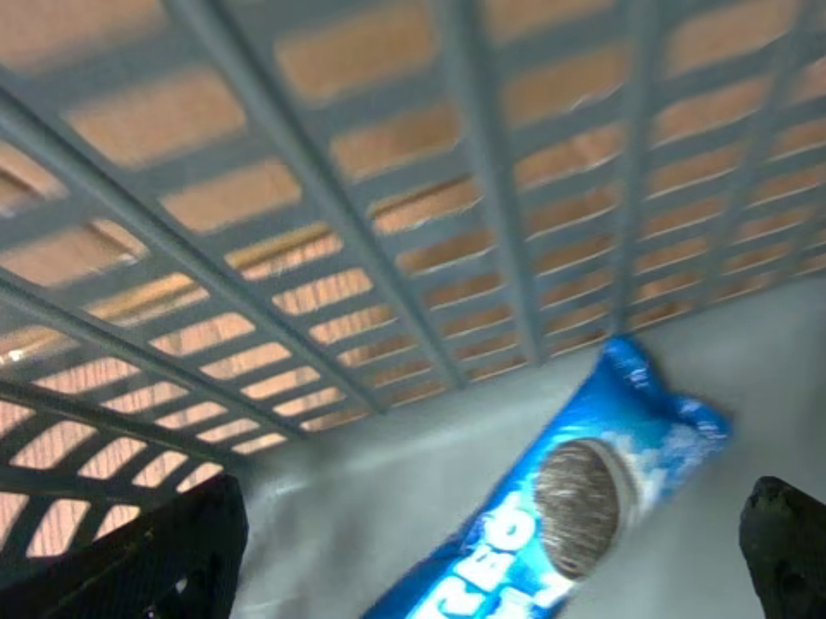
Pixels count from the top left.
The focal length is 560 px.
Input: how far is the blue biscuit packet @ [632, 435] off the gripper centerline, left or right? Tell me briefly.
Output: From here, 5.5cm right.
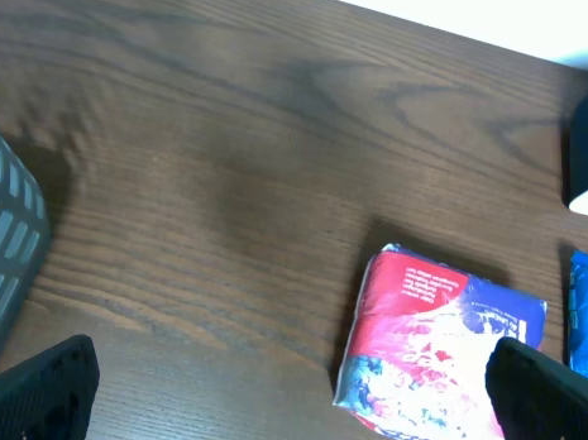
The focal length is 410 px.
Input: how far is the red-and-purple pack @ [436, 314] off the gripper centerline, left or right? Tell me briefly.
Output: From here, 10.0cm right.
